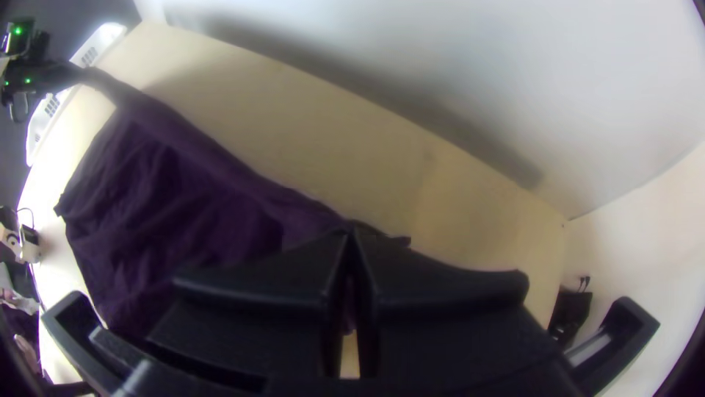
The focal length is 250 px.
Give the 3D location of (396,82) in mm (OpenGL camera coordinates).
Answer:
(101, 201, -563)

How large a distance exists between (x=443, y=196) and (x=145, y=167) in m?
0.438

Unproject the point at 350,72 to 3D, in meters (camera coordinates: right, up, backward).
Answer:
(-0.007, 0.242, -0.606)

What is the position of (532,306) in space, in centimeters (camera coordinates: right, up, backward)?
(27.4, -21.0, -26.9)

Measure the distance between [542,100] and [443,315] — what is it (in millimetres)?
522

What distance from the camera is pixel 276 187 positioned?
30.0 centimetres

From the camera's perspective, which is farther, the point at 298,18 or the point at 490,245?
the point at 298,18

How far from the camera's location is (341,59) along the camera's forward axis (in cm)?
58.6

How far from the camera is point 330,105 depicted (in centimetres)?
37.6

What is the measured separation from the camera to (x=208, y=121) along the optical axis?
0.344 m

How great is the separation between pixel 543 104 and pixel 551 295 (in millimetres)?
357

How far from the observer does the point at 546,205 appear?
34.3cm

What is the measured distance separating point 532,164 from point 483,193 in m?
0.323

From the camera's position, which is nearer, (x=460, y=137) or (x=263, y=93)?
(x=263, y=93)

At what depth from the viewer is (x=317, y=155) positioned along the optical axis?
339 mm

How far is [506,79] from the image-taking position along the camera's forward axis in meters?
0.400

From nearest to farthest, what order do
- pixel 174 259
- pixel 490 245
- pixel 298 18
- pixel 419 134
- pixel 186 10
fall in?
pixel 174 259 < pixel 490 245 < pixel 419 134 < pixel 298 18 < pixel 186 10

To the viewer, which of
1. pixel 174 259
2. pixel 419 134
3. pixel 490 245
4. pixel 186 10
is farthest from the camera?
pixel 186 10

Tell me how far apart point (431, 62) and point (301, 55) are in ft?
1.193

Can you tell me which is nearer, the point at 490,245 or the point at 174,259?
the point at 174,259

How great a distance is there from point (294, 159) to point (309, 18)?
0.394m

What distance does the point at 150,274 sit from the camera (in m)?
0.224

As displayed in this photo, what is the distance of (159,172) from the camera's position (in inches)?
11.09
